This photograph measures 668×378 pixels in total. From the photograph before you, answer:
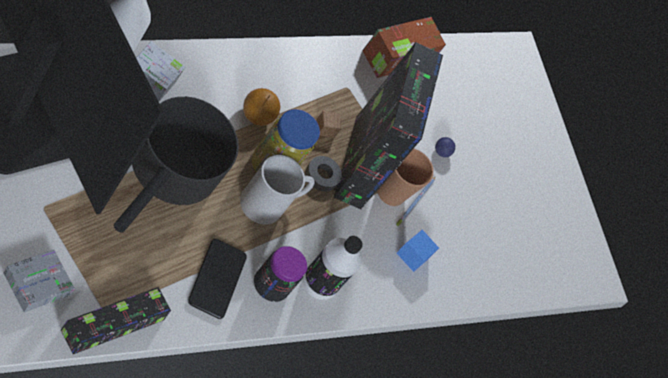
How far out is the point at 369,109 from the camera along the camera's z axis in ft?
11.353

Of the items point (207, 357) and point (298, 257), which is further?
point (207, 357)

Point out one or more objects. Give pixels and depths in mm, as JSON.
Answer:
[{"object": "pot", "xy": [183, 156], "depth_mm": 3345}, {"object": "phone", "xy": [217, 279], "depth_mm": 3246}]

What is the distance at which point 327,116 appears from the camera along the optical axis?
347.6 cm

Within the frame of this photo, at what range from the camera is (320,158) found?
3444 millimetres

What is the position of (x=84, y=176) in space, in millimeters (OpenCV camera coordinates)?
(-411, -20, 3085)

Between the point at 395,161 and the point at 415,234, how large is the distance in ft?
0.717

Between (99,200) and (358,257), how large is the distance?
18.62 inches

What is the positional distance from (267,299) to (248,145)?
0.315 metres

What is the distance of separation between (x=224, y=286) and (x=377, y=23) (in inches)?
72.20

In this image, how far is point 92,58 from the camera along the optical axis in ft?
9.693

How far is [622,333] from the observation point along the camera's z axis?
4773 mm

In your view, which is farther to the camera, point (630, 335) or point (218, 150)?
point (630, 335)

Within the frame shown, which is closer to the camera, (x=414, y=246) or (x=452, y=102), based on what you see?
(x=414, y=246)

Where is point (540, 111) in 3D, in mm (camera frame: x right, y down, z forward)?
(413, -155, 3740)

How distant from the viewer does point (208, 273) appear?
3244mm

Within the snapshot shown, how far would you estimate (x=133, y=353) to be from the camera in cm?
312.8

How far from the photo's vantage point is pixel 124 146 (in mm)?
2939
